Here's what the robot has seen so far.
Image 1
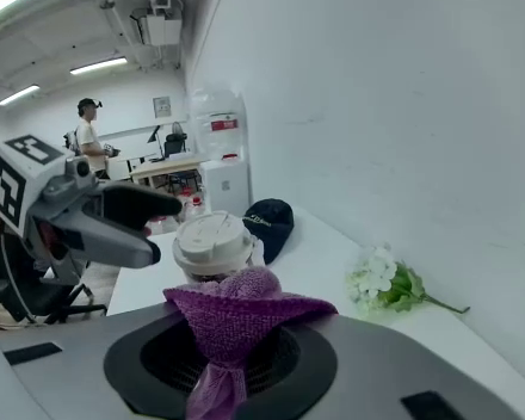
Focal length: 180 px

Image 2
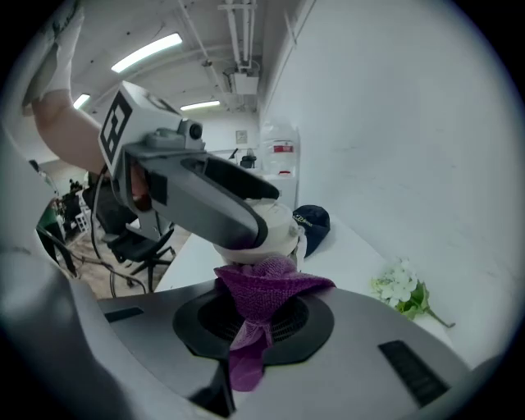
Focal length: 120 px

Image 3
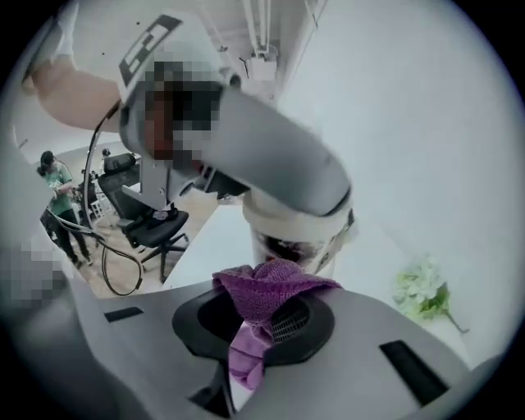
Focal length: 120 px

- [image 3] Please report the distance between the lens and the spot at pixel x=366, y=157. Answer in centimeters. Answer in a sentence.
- Its depth is about 43.0 centimeters.
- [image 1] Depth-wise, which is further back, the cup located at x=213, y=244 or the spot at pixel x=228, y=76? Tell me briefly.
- The spot at pixel x=228, y=76.
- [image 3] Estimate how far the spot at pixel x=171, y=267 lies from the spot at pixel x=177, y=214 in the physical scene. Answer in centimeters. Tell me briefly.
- Around 58.3 centimeters, point to point.
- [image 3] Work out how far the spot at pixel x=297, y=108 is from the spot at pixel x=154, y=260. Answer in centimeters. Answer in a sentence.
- It's about 215.1 centimeters.
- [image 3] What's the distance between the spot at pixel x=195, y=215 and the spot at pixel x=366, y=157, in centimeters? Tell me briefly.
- roughly 225.3 centimeters
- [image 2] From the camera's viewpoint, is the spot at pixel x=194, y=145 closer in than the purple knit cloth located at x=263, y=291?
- no
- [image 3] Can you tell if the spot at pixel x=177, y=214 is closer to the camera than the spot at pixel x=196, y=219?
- yes
